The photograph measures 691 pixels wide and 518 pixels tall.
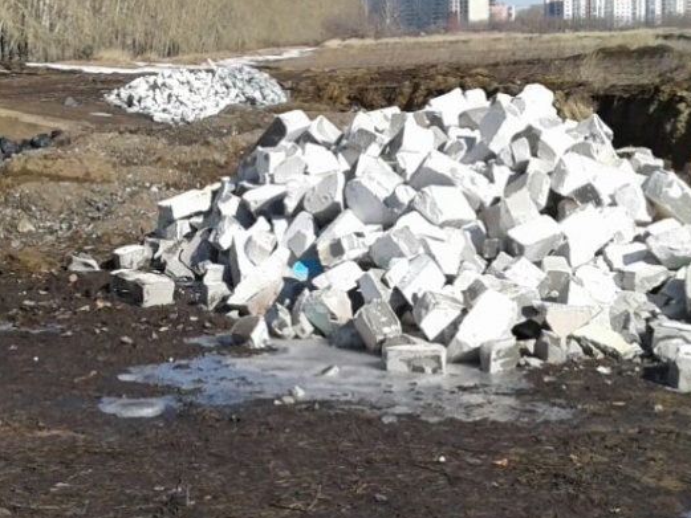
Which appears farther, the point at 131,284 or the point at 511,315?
the point at 131,284

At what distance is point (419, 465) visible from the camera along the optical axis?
6152mm

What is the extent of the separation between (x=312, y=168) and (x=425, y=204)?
160 centimetres

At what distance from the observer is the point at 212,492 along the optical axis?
568cm

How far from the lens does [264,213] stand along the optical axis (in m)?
11.0

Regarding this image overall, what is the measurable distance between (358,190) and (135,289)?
189 cm

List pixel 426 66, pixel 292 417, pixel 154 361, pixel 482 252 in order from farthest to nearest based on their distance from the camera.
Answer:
pixel 426 66 → pixel 482 252 → pixel 154 361 → pixel 292 417

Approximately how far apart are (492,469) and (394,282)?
9.80ft

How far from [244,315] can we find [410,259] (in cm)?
131

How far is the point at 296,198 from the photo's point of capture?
35.7ft

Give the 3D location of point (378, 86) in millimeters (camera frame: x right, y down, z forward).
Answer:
(761, -4082, 32087)

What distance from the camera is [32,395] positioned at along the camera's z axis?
7.47 meters

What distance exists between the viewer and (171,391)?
25.0 feet

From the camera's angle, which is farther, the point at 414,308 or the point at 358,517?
the point at 414,308

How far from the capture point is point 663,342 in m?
8.33

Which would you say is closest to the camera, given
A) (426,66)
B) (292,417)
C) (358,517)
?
(358,517)

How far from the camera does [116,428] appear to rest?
6.77 metres

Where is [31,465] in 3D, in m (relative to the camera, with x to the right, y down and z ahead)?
(-1.45, 0.96, 6.05)

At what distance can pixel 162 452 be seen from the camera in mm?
6304

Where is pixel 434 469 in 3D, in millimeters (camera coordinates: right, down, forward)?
(394, 948, 6104)

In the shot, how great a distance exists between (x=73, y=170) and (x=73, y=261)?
4.58m

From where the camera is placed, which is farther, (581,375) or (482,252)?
(482,252)

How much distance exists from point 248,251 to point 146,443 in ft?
12.8
